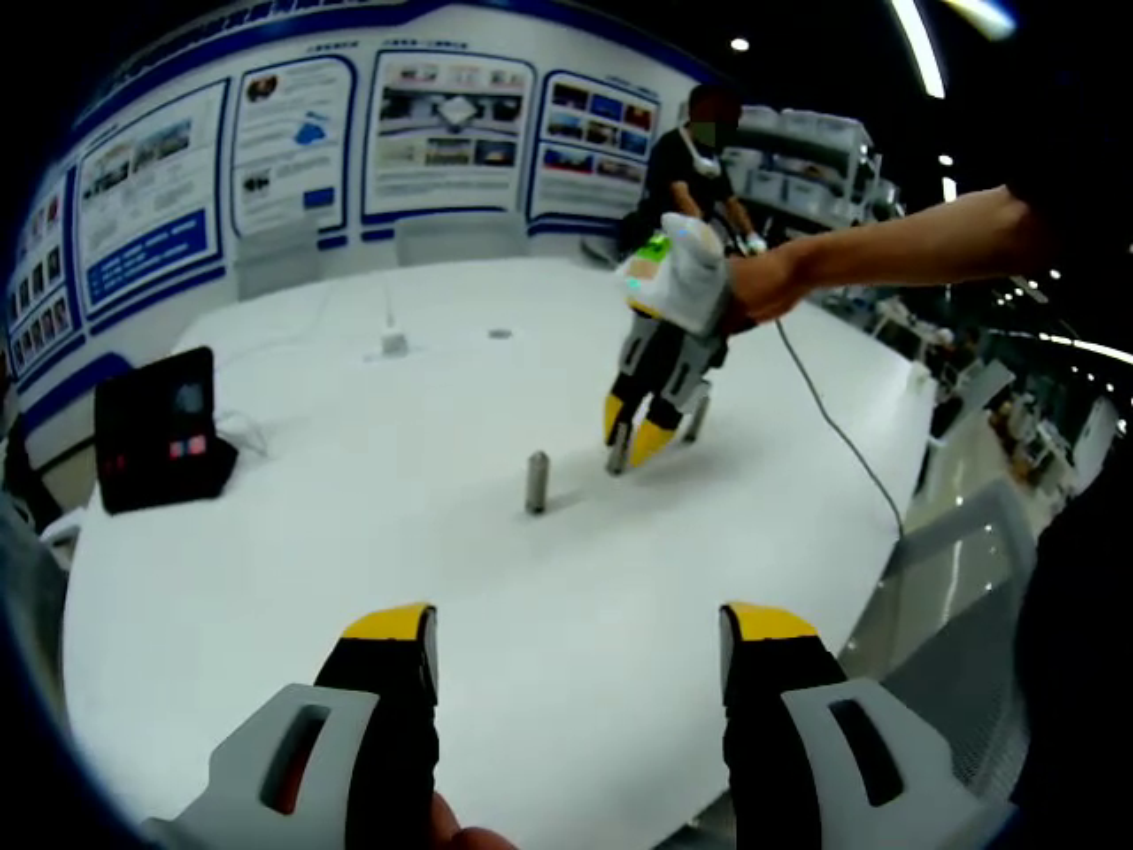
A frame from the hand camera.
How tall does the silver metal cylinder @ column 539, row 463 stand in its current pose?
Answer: 0.057 m.
